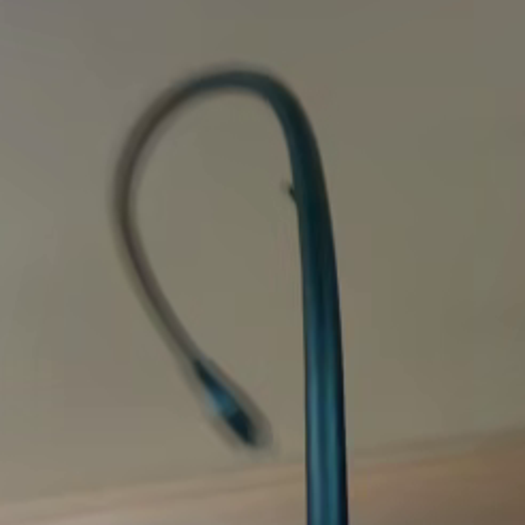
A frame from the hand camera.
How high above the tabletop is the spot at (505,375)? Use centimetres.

10.7 cm.

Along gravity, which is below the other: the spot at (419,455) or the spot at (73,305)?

The spot at (419,455).

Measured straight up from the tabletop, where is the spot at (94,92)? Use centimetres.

42.7 cm.

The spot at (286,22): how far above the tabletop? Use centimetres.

43.8 cm.

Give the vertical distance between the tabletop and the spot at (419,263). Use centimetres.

25.3 cm.

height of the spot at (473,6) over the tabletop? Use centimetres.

42.3 cm.

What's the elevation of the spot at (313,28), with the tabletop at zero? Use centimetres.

43.2 cm.

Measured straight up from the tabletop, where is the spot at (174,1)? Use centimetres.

46.2 cm.

